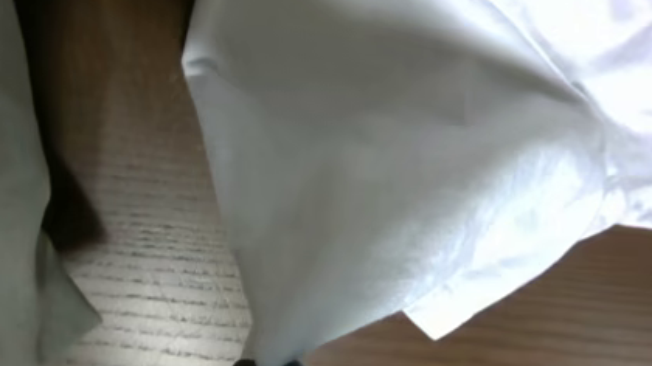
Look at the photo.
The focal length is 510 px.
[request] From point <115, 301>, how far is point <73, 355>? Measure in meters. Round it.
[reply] 0.03 m
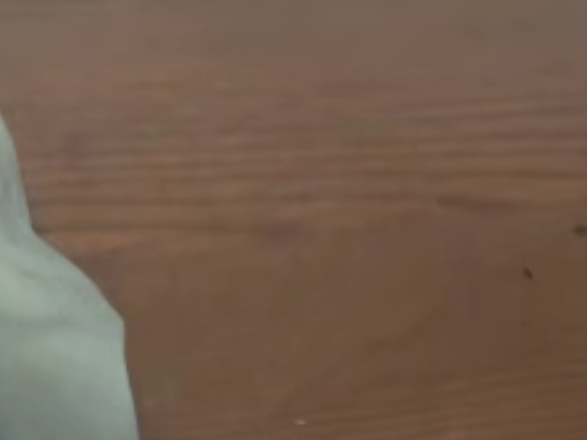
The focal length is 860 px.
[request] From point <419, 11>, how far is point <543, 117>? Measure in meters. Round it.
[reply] 0.10 m
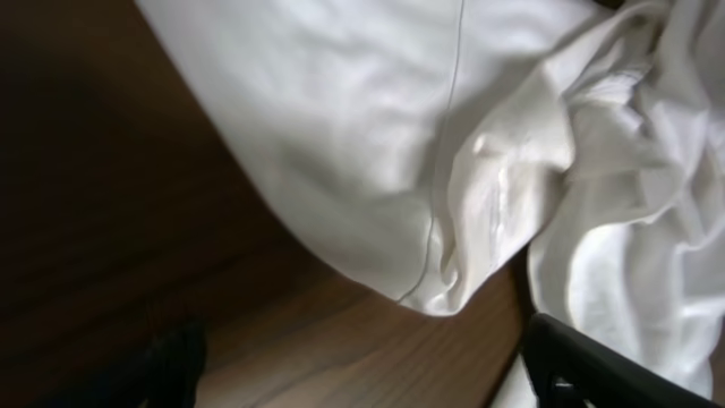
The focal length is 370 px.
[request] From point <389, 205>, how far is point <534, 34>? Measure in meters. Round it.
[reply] 0.14 m
